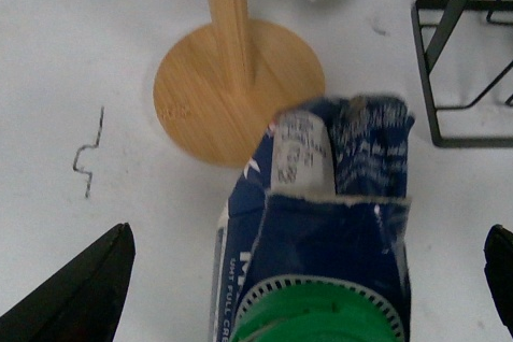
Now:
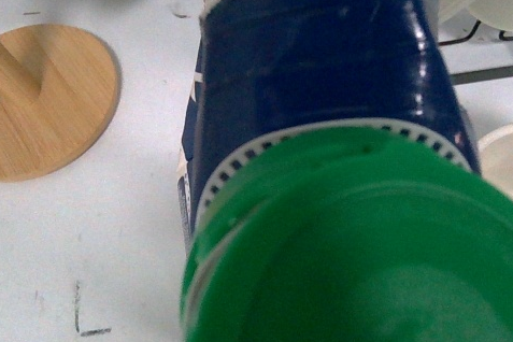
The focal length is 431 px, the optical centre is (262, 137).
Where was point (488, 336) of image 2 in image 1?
out of view
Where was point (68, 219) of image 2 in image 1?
hidden
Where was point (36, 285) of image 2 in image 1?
hidden
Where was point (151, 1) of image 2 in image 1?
[350, 12]
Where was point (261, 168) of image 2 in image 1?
moved
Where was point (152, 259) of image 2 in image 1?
hidden
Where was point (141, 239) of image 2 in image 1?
hidden
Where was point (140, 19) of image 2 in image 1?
[340, 28]
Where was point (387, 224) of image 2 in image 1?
moved
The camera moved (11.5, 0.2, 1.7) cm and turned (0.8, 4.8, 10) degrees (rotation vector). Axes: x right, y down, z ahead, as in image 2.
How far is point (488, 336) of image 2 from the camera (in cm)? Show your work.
In image 1: out of view, so can't triangulate
Estimated depth ≈ 6.1 cm
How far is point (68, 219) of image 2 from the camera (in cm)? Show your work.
In image 1: hidden, so can't triangulate
Estimated depth ≈ 26.7 cm
